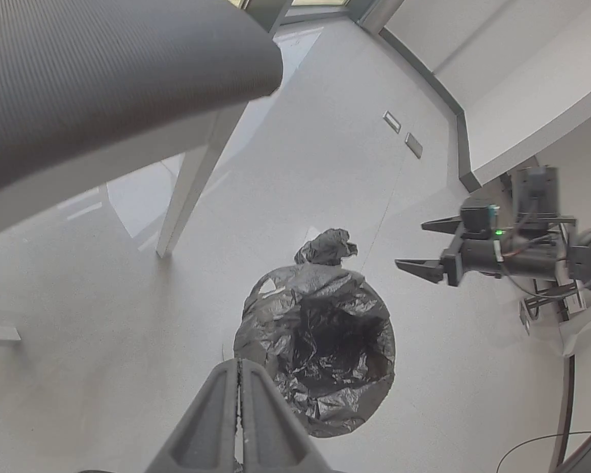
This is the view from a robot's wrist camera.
Query: What's nearer the camera in this picture, point [444, 118] or point [142, 77]?
(1) point [142, 77]
(2) point [444, 118]
Result: (1) point [142, 77]
Query: What's the straight distance from point [330, 73] over to point [425, 171]?
(1) 55.1in
(2) 12.1in
(3) 5.7in
(4) 25.9in
Result: (4) 25.9in
Query: Assess if point [330, 73] is at a larger distance from the camera than point [408, 308].
(1) Yes
(2) No
Result: (1) Yes
Query: what is distance of point [35, 415] to the camera
(1) 9.8in
(2) 14.4in
Result: (1) 9.8in
Query: checking depth order, point [425, 171] or point [24, 99] nearer the camera?
(1) point [24, 99]
(2) point [425, 171]
Result: (1) point [24, 99]
Query: what's the real distance point [24, 99] to point [408, 308]
(1) 72.3in
(2) 10.0in
(3) 19.4in
(4) 37.4in
Result: (4) 37.4in
